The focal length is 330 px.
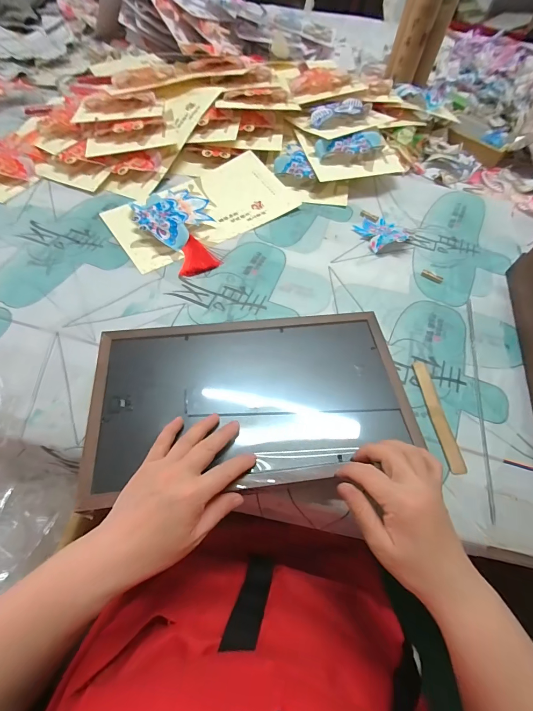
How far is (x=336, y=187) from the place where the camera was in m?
0.656

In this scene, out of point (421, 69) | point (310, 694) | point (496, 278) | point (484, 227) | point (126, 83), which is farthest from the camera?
point (421, 69)

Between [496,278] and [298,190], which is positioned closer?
[496,278]

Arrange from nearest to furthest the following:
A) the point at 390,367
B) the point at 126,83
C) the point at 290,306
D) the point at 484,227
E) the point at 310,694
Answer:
1. the point at 310,694
2. the point at 390,367
3. the point at 290,306
4. the point at 484,227
5. the point at 126,83

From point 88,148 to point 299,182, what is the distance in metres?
0.414

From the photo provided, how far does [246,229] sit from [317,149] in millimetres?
246

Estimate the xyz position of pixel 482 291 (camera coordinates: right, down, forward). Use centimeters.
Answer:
(35.8, -10.6, 54.0)

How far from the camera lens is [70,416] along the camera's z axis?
1.255ft

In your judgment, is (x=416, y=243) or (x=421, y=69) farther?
(x=421, y=69)

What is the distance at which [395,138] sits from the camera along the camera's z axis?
73.6cm

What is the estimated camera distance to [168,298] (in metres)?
0.487

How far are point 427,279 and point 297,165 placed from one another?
0.346 meters

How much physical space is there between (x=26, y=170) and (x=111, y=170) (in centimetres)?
16.6

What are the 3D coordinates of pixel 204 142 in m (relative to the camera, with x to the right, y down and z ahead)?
(-0.126, -0.432, 0.661)

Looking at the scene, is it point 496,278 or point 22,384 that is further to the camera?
point 496,278

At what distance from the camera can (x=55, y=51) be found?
3.052 ft

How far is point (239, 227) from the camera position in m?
0.584

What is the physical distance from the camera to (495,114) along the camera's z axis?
0.882 metres

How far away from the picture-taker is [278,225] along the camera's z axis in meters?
0.596

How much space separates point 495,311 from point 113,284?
595mm

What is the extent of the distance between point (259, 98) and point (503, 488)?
830 mm

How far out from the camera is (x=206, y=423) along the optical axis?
0.336 meters

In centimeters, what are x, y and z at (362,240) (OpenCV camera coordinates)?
(17.4, -20.7, 58.9)
